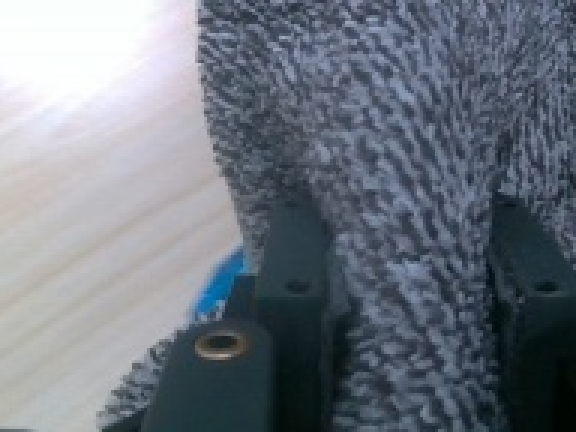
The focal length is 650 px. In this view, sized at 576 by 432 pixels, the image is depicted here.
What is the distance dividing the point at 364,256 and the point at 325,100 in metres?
0.023

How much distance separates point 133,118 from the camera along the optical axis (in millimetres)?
245

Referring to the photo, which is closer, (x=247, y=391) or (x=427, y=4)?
(x=247, y=391)

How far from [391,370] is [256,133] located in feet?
0.143

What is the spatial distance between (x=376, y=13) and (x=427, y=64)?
1.1cm

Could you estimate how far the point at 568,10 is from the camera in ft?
0.321

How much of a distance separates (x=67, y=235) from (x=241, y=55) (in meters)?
0.137

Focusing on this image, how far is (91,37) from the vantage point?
0.268 meters

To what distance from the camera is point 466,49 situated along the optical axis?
9.1 cm

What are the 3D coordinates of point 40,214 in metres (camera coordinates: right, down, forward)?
(-0.082, -0.001, 0.222)

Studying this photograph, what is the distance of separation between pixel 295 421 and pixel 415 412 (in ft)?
0.046

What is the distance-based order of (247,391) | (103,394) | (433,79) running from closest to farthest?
(247,391)
(433,79)
(103,394)

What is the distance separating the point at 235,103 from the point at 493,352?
54 mm

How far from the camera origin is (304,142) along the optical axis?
0.094 m

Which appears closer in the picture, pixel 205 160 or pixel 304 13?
pixel 304 13

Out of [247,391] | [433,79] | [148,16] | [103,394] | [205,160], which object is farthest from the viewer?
[148,16]

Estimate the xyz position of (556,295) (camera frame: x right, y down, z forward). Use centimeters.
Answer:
(3.0, 0.9, 7.0)

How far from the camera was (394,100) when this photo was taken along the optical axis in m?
0.087

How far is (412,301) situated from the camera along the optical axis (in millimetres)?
79

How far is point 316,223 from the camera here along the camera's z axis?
0.090 m

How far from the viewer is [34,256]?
0.698 feet

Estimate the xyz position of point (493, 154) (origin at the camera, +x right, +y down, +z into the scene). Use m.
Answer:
(0.029, -0.009, 0.090)

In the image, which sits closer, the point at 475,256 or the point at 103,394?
the point at 475,256
